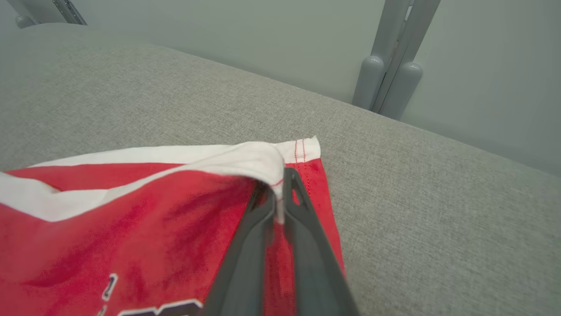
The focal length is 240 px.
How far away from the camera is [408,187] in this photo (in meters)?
0.17

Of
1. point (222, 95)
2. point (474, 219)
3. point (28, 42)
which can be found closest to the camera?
point (474, 219)

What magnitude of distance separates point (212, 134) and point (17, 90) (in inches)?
9.40

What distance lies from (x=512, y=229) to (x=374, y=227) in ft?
0.31

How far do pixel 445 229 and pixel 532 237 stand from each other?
0.06 metres

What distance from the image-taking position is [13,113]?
0.690 ft

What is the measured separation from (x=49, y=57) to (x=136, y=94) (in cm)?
16.6

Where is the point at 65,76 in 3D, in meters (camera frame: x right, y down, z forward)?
(-0.240, -0.092, 0.245)

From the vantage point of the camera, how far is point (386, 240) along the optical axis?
0.494 feet

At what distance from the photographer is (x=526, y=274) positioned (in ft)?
0.46

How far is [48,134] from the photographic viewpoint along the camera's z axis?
19.3cm

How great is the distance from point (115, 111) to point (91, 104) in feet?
0.10

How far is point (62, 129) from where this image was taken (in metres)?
0.20

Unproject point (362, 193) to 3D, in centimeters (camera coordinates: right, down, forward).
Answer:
(5.9, 2.5, 17.0)

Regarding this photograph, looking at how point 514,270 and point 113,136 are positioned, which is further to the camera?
point 113,136

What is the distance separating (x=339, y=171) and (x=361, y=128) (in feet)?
0.13

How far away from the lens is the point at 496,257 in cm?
14.7

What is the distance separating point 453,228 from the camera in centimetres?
15.7

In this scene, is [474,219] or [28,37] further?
[28,37]

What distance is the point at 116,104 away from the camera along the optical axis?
0.22 m

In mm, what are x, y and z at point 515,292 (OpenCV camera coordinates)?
(138, 79, 135)

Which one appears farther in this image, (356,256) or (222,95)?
(222,95)

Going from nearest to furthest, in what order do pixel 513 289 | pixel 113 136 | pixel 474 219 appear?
pixel 513 289 < pixel 474 219 < pixel 113 136
